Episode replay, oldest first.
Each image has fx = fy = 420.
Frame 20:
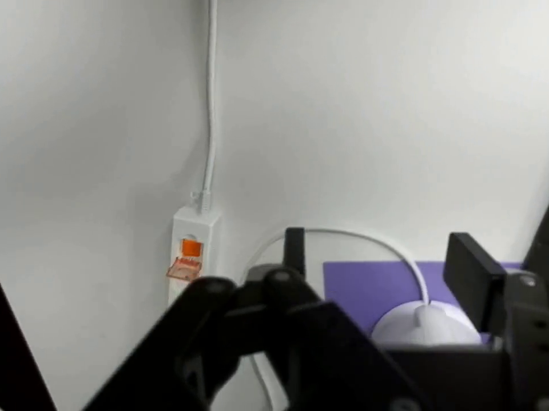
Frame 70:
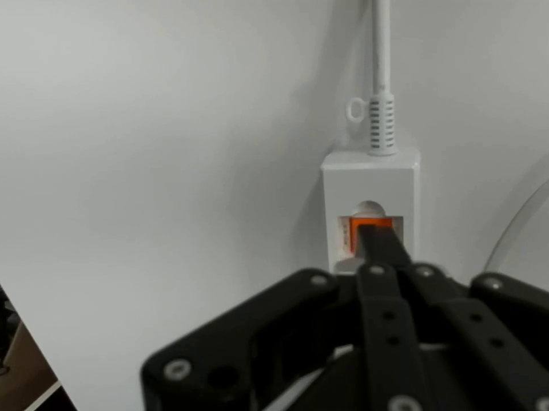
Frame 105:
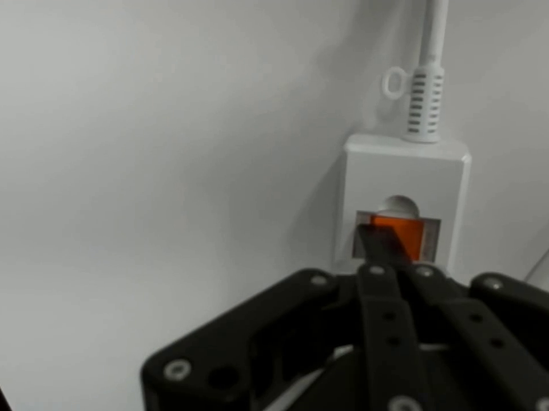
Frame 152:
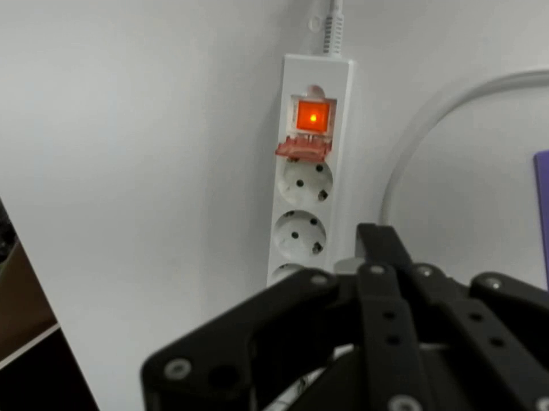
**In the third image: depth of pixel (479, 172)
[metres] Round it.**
Pixel (479, 172) sits about 0.18 metres away.

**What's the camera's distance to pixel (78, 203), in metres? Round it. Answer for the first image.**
It's 0.54 metres away.

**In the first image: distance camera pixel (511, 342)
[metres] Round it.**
It's about 0.09 metres away.

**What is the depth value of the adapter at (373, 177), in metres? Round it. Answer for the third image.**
0.16 metres from the camera.

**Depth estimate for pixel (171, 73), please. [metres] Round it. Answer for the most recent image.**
Looks like 0.34 metres.

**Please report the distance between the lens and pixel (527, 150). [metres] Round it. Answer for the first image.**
Its depth is about 0.42 metres.

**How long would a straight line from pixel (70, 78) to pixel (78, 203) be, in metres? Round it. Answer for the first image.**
Estimated: 0.15 metres.

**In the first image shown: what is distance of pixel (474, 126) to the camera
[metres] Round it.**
Roughly 0.42 metres.

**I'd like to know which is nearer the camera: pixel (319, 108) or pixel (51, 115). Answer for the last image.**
I'd say pixel (319, 108).

